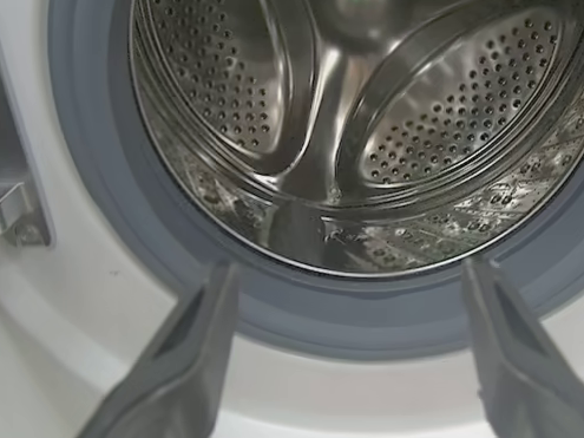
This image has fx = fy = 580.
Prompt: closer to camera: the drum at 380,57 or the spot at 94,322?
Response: The spot at 94,322.

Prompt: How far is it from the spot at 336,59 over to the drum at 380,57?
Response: 0.051 meters.

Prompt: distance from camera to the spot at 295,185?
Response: 0.770 meters.

